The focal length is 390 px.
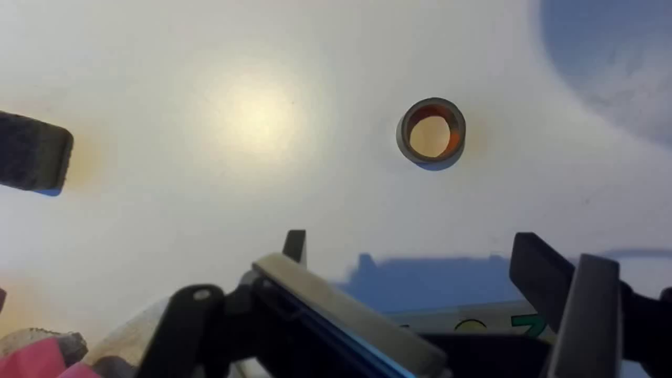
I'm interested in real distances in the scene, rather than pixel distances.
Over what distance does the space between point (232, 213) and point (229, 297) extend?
0.200 metres

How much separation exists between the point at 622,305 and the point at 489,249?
20.8 centimetres

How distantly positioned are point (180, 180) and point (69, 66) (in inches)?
4.97

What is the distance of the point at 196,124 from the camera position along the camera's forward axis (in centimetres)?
30.2

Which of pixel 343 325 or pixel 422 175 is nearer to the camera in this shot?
pixel 343 325

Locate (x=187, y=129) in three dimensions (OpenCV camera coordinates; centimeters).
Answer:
(-11.8, -4.9, 30.3)

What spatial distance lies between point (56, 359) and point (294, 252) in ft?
0.842

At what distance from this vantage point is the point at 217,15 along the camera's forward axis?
0.300 m

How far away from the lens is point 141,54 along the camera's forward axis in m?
0.302

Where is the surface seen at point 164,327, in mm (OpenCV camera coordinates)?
(-40, 32, 89)

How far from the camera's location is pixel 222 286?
303 mm

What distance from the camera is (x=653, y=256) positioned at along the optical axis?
294mm

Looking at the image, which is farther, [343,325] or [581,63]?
[581,63]

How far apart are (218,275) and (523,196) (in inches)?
9.61

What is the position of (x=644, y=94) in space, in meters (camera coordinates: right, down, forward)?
(0.232, -0.073, 0.292)

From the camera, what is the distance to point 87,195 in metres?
0.306

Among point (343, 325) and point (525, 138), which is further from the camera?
point (525, 138)

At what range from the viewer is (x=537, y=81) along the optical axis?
294 millimetres

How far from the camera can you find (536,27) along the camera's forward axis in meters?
0.293

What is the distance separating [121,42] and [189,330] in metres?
0.294

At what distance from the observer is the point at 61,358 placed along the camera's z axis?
28.3 centimetres
